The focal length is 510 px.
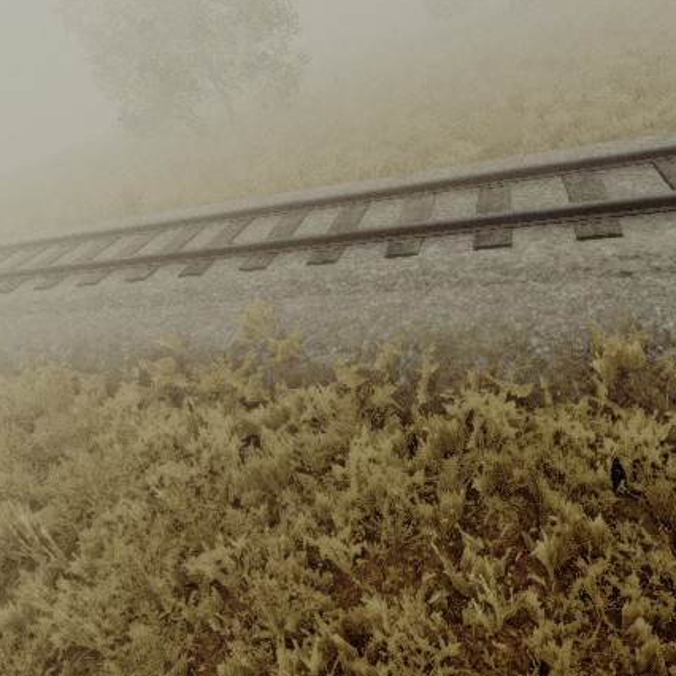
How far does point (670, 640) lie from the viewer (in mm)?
3278

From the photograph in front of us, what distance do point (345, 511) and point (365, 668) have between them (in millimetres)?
971

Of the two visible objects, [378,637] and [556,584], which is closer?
[378,637]

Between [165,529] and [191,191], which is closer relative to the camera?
[165,529]

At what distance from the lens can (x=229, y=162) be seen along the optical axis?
15.0m

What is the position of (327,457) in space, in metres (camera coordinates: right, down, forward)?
(-0.11, 1.05, 4.77)

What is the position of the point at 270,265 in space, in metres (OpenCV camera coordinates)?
(-0.98, -1.06, 7.12)

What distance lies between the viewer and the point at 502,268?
18.8 feet

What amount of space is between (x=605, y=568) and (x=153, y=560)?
3078 mm

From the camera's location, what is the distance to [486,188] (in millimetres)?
7389

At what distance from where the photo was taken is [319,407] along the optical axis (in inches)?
191

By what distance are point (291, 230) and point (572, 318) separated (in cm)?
444

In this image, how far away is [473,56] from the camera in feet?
65.6

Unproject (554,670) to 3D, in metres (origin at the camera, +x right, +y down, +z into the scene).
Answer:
(1.17, 1.80, 3.13)

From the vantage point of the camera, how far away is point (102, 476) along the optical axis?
15.1 feet

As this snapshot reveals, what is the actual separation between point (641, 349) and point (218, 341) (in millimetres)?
4319

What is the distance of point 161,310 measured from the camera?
282 inches

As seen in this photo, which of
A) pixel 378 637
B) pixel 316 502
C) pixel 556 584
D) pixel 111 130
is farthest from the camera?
pixel 111 130

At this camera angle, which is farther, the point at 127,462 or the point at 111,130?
the point at 111,130

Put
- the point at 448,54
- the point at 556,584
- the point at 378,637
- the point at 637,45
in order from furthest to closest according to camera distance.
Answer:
the point at 448,54
the point at 637,45
the point at 556,584
the point at 378,637

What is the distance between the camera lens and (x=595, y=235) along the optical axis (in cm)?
562
